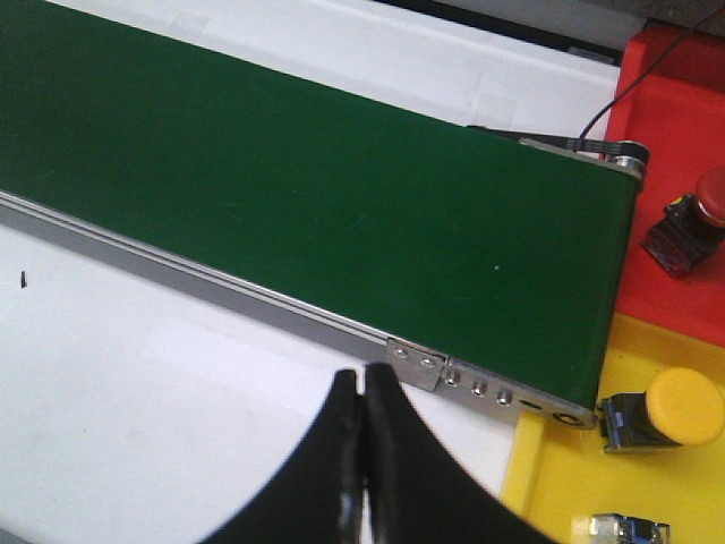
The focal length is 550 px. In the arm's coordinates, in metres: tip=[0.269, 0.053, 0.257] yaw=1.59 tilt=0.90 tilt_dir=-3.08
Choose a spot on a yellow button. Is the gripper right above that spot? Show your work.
Yellow button: pixel (685, 408)
Spot straight below the gripper: (388, 510)
Gap right in the image ≈ 0.146 m
Gap up in the image ≈ 0.040 m
Image right, in the arm's axes = (cos(yaw), sin(yaw)) = (cos(1.59), sin(1.59)) = (-0.019, 1.000)
Image up, in the arm's axes = (-sin(yaw), cos(yaw)) = (-1.000, -0.019)
Move = gap right × image right + gap up × image up = 0.146 × (-0.019, 1.000) + 0.040 × (-1.000, -0.019) = (-0.043, 0.145) m
Goal = tip + move = (0.269, 0.053) + (-0.043, 0.145) = (0.226, 0.198) m
Distance to move = √((-0.043)² + 0.145²) = 0.151 m
Lined up (within 0.02 m)? 0.151 ≥ 0.02, so no
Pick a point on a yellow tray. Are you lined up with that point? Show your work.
Yellow tray: pixel (562, 478)
Spot straight below the gripper: (388, 510)
Gap right in the image ≈ 0.101 m
Gap up in the image ≈ 0.022 m
Image right, in the arm's axes = (cos(yaw), sin(yaw)) = (cos(1.59), sin(1.59)) = (-0.019, 1.000)
Image up, in the arm's axes = (-sin(yaw), cos(yaw)) = (-1.000, -0.019)
Move = gap right × image right + gap up × image up = 0.101 × (-0.019, 1.000) + 0.022 × (-1.000, -0.019) = (-0.024, 0.101) m
Goal = tip + move = (0.269, 0.053) + (-0.024, 0.101) = (0.245, 0.154) m
Distance to move = √((-0.024)² + 0.101²) = 0.104 m
Lined up (within 0.02 m)? 0.104 ≥ 0.02, so no
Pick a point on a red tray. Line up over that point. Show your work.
Red tray: pixel (673, 113)
Spot straight below the gripper: (388, 510)
Gap right in the image ≈ 0.239 m
Gap up in the image ≈ 0.288 m
Image right, in the arm's axes = (cos(yaw), sin(yaw)) = (cos(1.59), sin(1.59)) = (-0.019, 1.000)
Image up, in the arm's axes = (-sin(yaw), cos(yaw)) = (-1.000, -0.019)
Move = gap right × image right + gap up × image up = 0.239 × (-0.019, 1.000) + 0.288 × (-1.000, -0.019) = (-0.293, 0.234) m
Goal = tip + move = (0.269, 0.053) + (-0.293, 0.234) = (-0.024, 0.287) m
Distance to move = √((-0.293)² + 0.234²) = 0.375 m
Lined up to begin with (within 0.02 m)? 0.375 ≥ 0.02, so no
